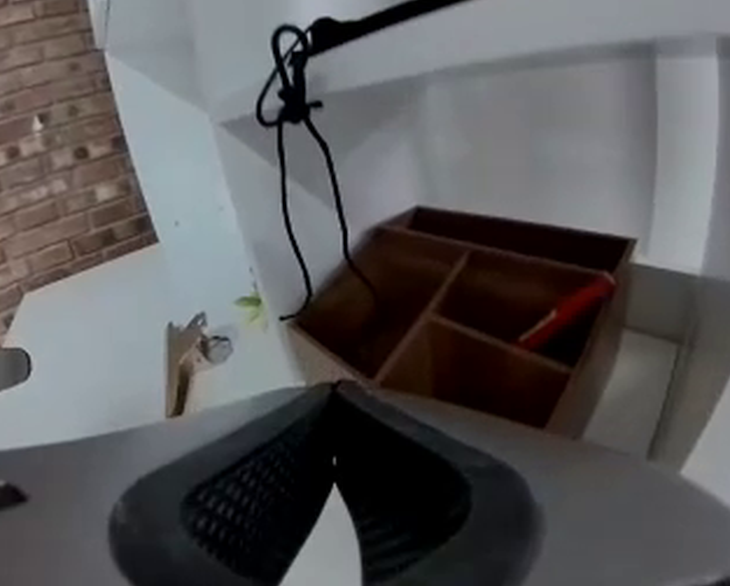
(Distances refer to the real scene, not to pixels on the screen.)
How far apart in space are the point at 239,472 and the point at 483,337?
0.151 metres

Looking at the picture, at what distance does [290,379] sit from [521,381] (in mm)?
209

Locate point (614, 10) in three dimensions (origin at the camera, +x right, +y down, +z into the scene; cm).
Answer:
(4.8, -4.9, 4.4)

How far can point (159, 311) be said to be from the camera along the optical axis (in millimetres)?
489

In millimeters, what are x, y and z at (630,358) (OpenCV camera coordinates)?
(216, 62, 260)

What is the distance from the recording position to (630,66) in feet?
0.809

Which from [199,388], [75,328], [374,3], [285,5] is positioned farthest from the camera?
[75,328]

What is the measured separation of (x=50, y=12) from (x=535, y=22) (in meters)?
1.112

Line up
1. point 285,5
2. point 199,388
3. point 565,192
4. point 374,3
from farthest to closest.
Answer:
point 565,192, point 199,388, point 374,3, point 285,5

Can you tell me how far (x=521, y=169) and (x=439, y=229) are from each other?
18.1cm

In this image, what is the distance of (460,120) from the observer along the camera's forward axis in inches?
16.34

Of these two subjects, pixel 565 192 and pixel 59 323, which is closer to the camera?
pixel 565 192

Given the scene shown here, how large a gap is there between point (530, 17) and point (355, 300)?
10.13 inches

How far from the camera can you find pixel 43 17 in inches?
19.27

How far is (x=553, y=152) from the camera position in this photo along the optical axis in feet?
1.163

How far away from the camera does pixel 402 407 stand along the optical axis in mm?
102

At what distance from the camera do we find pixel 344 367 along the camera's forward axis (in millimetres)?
221

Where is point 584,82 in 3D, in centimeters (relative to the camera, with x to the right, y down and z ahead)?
(23.1, -20.2, 28.8)

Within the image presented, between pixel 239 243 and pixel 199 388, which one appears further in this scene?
pixel 239 243

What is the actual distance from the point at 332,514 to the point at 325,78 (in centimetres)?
24.1

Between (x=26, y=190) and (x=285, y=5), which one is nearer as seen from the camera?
(x=285, y=5)

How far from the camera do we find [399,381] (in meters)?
0.217

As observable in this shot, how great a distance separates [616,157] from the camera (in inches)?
12.11
